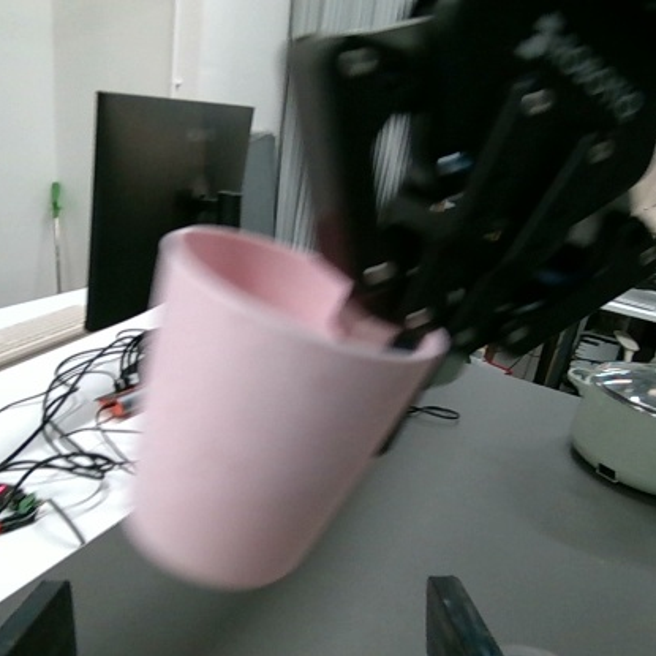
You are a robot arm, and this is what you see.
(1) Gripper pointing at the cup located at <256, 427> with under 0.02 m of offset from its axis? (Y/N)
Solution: N
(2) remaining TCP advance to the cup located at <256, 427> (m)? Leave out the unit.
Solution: 0.007
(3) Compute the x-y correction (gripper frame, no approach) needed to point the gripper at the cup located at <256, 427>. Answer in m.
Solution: right 0.001, up 0.051
